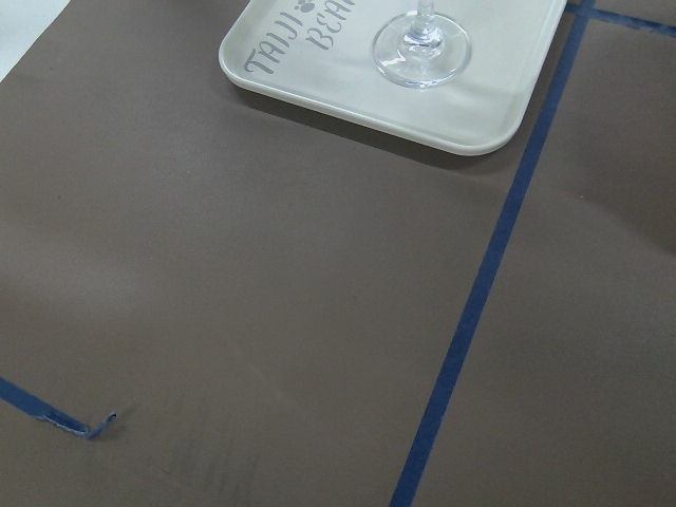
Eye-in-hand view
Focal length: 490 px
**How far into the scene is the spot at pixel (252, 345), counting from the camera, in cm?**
28.8 cm

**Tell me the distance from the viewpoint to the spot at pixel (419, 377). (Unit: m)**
0.271 m

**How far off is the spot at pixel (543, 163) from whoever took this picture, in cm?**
31.5 cm

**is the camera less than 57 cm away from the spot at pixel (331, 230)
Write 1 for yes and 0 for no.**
1

